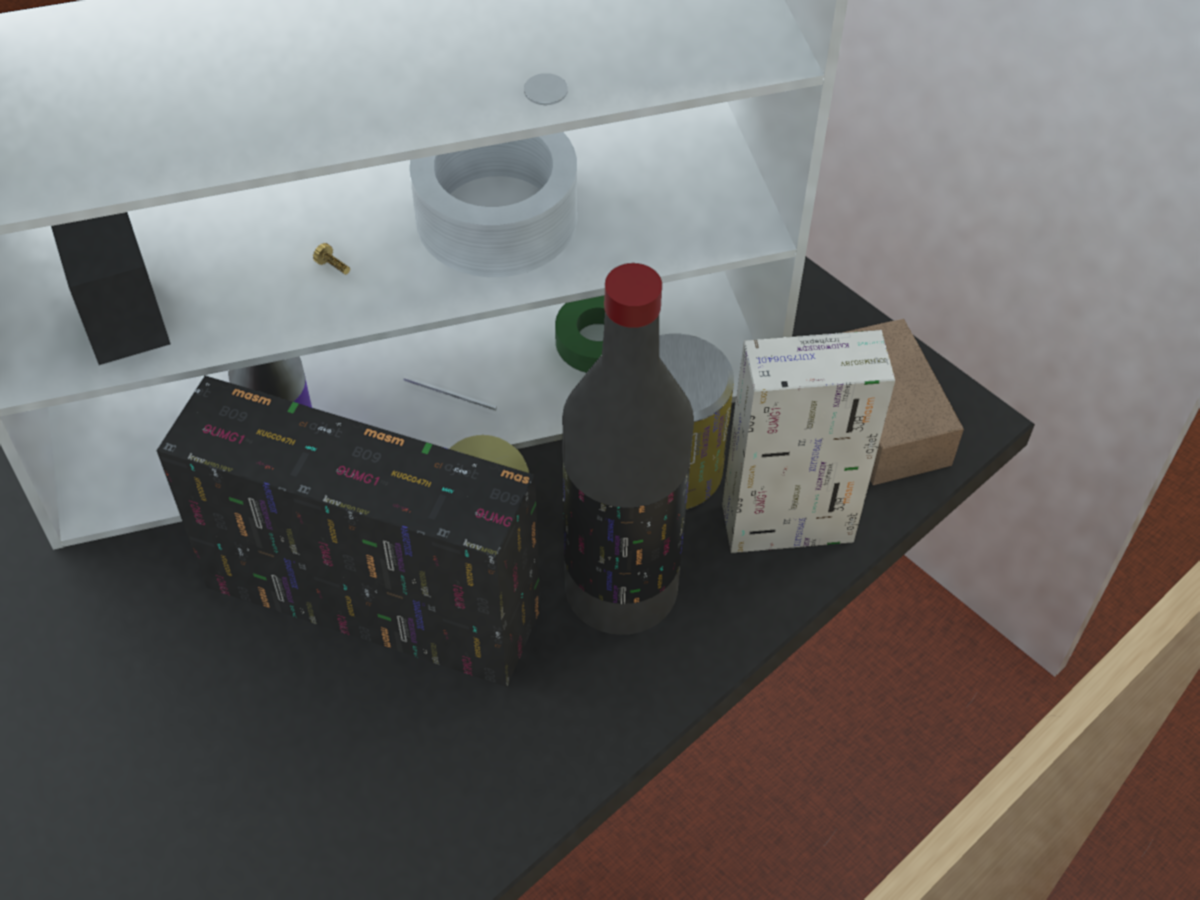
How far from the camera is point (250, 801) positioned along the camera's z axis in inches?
38.51

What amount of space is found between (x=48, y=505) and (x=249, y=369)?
0.171m

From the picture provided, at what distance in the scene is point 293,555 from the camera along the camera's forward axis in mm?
983

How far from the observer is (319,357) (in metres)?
1.173

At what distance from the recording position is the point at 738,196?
1.070 m

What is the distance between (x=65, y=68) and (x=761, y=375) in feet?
1.445

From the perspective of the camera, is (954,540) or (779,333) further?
(954,540)

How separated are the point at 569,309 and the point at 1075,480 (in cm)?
74.2

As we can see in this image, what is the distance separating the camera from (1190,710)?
1.904 meters

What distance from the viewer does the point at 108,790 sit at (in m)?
0.981

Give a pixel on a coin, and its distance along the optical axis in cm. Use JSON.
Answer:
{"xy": [545, 89], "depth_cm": 91.1}

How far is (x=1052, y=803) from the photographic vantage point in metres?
1.029

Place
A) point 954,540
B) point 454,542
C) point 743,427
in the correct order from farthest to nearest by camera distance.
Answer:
point 954,540
point 743,427
point 454,542

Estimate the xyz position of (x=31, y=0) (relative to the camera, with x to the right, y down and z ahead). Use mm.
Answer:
(-939, -743, 2642)

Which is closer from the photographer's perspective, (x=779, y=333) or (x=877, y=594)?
(x=779, y=333)

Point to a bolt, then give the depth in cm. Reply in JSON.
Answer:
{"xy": [327, 256], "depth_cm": 102.1}

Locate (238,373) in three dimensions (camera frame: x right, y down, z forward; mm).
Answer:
(-233, -49, 1031)

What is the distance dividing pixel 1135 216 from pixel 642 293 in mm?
753

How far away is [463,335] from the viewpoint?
1.187 meters
